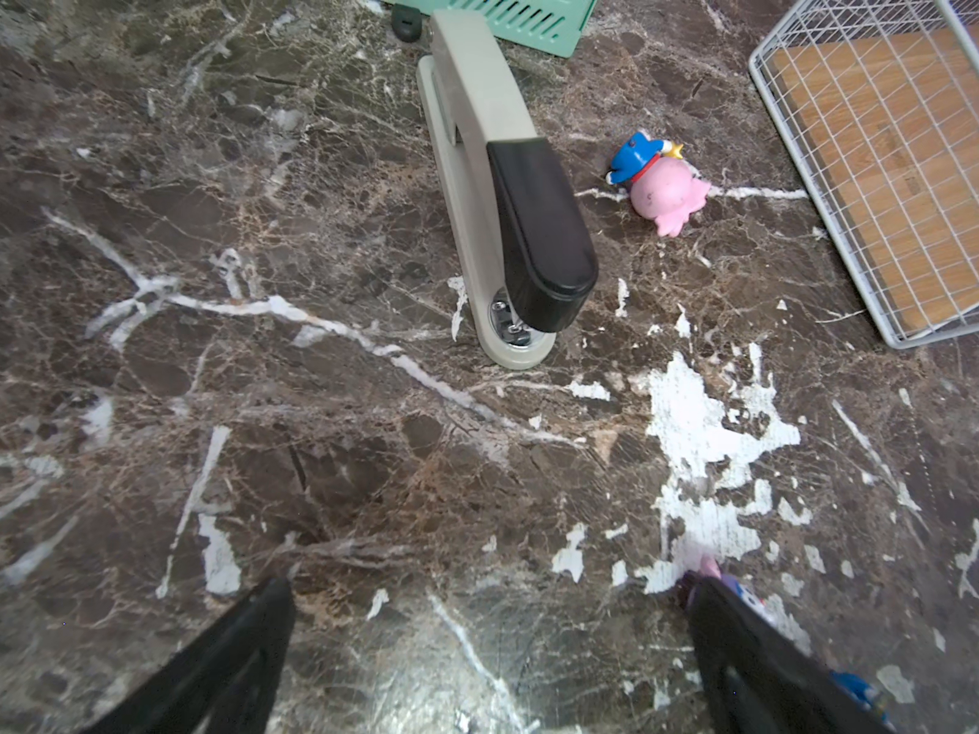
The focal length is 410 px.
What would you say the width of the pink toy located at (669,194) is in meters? Roughly 0.034 m
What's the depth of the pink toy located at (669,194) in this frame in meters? Roughly 0.205 m
